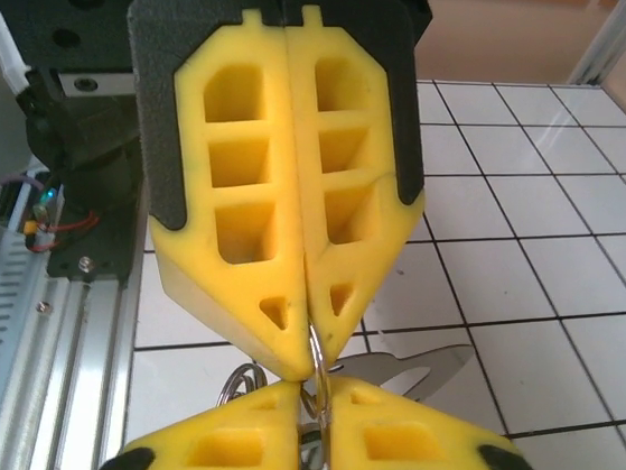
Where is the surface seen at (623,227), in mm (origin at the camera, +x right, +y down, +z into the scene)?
(372, -9, 533)

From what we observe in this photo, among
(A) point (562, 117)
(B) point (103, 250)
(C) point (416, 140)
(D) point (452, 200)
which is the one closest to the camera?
(C) point (416, 140)

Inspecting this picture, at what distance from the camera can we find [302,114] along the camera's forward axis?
80 millimetres

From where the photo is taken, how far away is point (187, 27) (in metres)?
0.07

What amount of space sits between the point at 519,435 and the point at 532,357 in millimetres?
76

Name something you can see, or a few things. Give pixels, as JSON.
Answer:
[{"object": "pale key blade", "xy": [427, 366]}]

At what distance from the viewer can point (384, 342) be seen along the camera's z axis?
15.58 inches

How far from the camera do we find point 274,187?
7.8cm

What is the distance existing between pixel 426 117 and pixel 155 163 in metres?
0.60

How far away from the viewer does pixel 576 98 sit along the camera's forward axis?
0.71m

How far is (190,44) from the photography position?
0.07 meters

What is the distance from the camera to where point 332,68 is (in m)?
0.09

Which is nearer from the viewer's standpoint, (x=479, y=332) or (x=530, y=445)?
(x=530, y=445)

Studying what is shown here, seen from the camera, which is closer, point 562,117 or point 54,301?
point 54,301

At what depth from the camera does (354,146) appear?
0.09 m

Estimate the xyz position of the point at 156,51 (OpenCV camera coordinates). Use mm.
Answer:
(-26, -31, 73)

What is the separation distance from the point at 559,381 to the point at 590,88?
0.56m

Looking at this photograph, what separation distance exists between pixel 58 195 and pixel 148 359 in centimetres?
20.7
